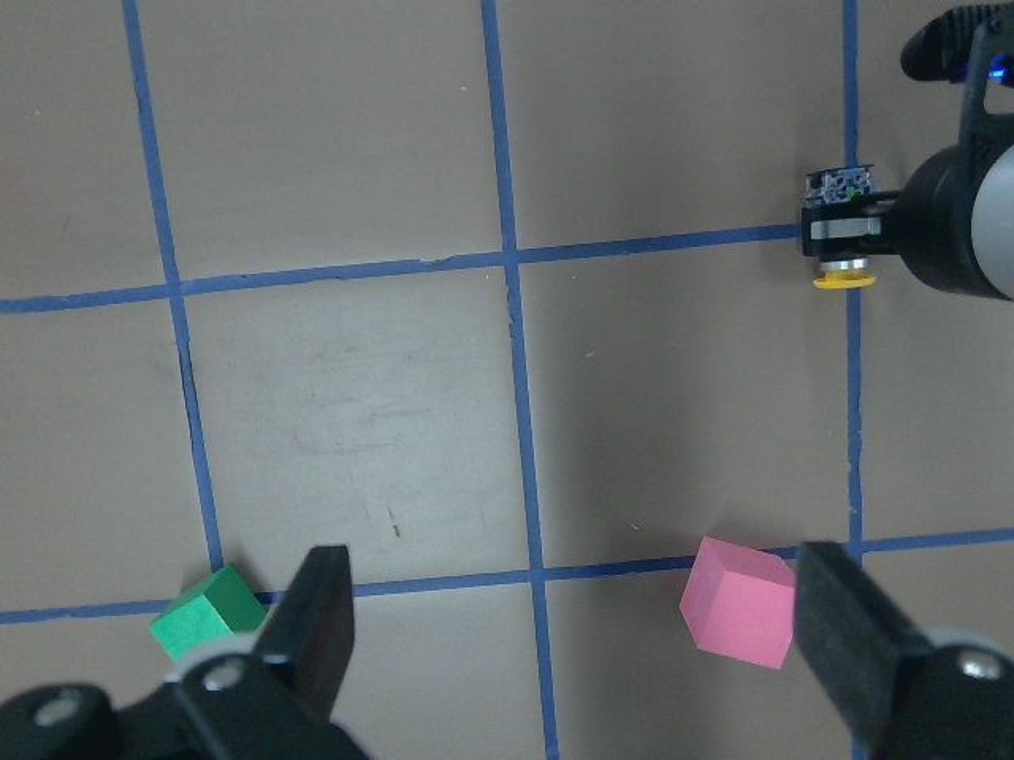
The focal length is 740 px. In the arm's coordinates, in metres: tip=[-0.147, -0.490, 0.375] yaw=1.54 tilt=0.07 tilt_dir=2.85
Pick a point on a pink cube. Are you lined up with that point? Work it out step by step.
Pink cube: pixel (737, 600)
Where the gripper would land: (539, 357)
Offset right in the image ≈ 0.128 m
Offset up in the image ≈ -0.158 m
Image right, in the arm's axes = (cos(yaw), sin(yaw)) = (cos(1.54), sin(1.54)) = (0.031, 1.000)
Image up, in the arm's axes = (-sin(yaw), cos(yaw)) = (-1.000, 0.031)
Move = offset right × image right + offset up × image up = 0.128 × (0.031, 1.000) + (-0.158) × (-1.000, 0.031) = (0.162, 0.123) m
Goal = tip + move = (-0.147, -0.490) + (0.162, 0.123) = (0.015, -0.367) m
Distance to move = √(0.162² + 0.123²) = 0.203 m
Lined up (within 0.02 m)? 0.203 ≥ 0.02, so no
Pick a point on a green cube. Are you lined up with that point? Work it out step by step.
Green cube: pixel (219, 605)
Where the gripper would land: (539, 357)
Offset right in the image ≈ -0.228 m
Offset up in the image ≈ -0.167 m
Image right, in the arm's axes = (cos(yaw), sin(yaw)) = (cos(1.54), sin(1.54)) = (0.031, 1.000)
Image up, in the arm's axes = (-sin(yaw), cos(yaw)) = (-1.000, 0.031)
Move = offset right × image right + offset up × image up = -0.228 × (0.031, 1.000) + (-0.167) × (-1.000, 0.031) = (0.160, -0.233) m
Goal = tip + move = (-0.147, -0.490) + (0.160, -0.233) = (0.013, -0.723) m
Distance to move = √(0.160² + (-0.233)²) = 0.283 m
Lined up (within 0.02 m)? 0.283 ≥ 0.02, so no
